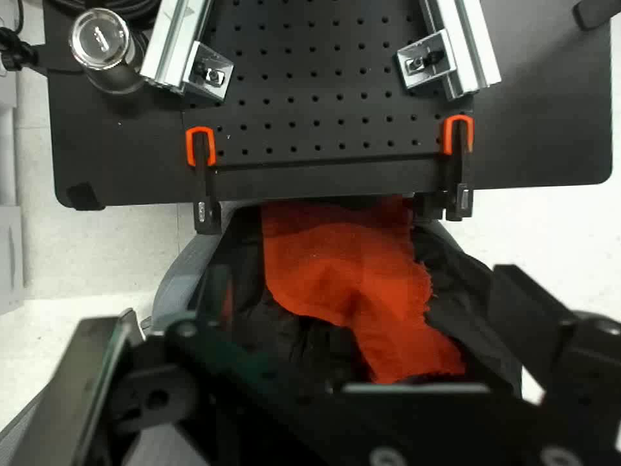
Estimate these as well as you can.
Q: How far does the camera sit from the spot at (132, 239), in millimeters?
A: 1257 millimeters
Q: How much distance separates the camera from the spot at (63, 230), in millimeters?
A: 1236 millimeters
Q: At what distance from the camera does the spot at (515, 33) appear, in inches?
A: 20.9 inches
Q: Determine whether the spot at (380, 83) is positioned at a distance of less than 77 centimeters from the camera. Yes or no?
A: yes
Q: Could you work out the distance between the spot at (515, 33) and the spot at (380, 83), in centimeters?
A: 15.9 centimeters
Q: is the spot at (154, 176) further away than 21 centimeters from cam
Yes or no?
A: yes
